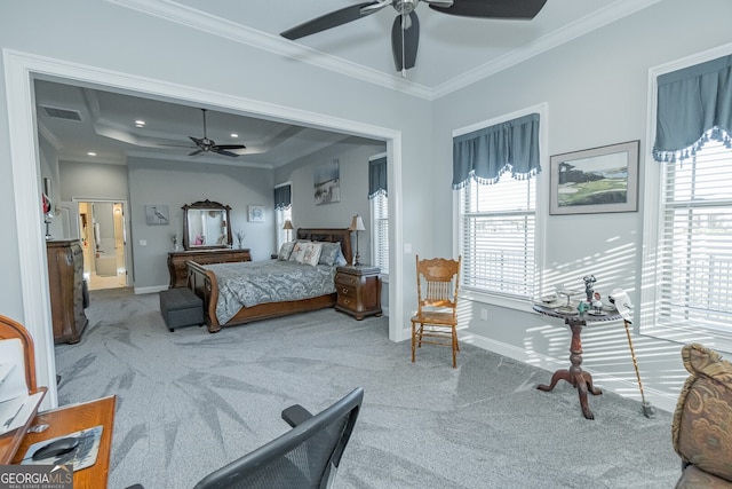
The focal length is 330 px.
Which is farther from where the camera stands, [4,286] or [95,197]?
[95,197]

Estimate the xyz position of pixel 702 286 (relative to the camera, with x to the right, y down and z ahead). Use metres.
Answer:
(2.29, 0.29, 2.24)

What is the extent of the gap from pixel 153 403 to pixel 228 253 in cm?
503

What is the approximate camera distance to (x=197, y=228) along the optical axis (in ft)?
24.5

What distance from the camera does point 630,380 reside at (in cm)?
255

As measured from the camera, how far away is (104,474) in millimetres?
887

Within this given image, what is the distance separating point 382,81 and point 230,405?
3378 mm

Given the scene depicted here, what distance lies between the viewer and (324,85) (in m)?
3.17

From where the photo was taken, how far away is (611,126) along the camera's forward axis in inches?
102

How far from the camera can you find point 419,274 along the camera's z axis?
3668 mm

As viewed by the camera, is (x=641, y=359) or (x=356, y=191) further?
(x=356, y=191)

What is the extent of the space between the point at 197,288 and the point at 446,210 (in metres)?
3.80

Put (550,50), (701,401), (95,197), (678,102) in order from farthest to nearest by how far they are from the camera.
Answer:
1. (95,197)
2. (550,50)
3. (678,102)
4. (701,401)

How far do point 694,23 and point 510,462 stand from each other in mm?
3052

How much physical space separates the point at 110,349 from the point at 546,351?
4562mm

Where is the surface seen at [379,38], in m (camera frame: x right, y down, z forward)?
(0.11, -1.76, 2.82)

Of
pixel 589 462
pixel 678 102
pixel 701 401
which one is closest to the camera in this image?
pixel 701 401

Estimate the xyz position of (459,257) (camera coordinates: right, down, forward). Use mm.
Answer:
(1004, 135, 3553)

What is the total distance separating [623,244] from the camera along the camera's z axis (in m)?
2.56

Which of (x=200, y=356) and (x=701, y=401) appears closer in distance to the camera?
(x=701, y=401)

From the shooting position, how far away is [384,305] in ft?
16.6

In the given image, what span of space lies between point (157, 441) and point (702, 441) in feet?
8.81

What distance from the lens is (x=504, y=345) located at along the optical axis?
3398mm
